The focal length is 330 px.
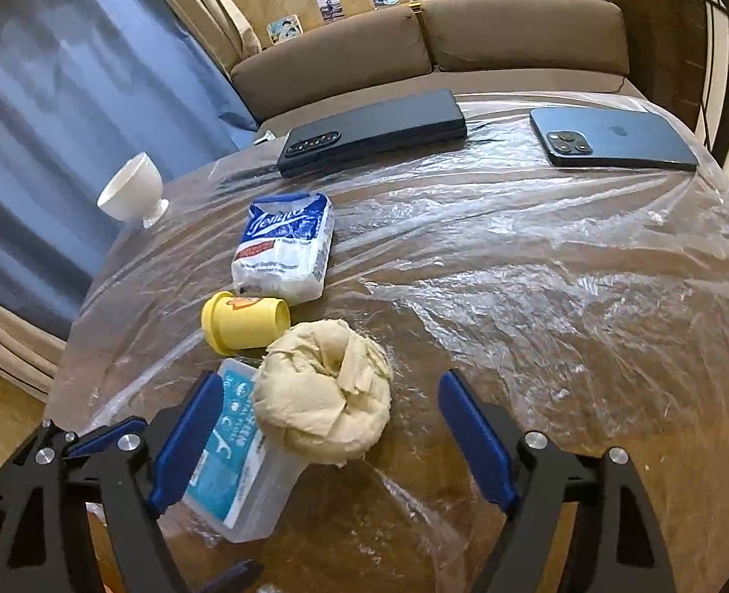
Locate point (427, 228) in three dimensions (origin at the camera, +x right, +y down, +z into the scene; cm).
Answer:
(3.5, -3.7, 17.6)

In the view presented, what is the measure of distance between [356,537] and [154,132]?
129.4 centimetres

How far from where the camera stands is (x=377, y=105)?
24.1cm

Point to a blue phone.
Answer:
(613, 139)

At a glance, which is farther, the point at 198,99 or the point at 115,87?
the point at 198,99

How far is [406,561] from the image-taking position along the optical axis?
0.10 m

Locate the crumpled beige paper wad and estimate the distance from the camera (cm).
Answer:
[324,394], 10.4 cm

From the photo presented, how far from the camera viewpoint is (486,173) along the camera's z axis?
0.18 metres

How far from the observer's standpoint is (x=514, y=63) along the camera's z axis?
96.5 cm

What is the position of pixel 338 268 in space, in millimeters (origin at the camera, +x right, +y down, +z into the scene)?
(-14, -16, 182)

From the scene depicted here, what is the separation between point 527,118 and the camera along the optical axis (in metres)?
0.20

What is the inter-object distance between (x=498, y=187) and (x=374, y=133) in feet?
0.32

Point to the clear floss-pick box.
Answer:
(237,471)

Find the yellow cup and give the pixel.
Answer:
(243,329)

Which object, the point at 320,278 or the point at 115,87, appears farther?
the point at 115,87

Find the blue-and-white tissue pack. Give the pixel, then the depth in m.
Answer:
(286, 249), 0.169 m

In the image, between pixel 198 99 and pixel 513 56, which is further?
pixel 198 99

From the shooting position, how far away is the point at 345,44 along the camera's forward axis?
105.8 cm

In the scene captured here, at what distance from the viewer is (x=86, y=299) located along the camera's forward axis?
0.30 meters

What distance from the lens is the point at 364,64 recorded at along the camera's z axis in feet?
3.69

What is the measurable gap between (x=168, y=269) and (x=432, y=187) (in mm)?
225

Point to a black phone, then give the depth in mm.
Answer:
(375,133), 217 mm

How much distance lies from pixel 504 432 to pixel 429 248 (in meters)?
0.11
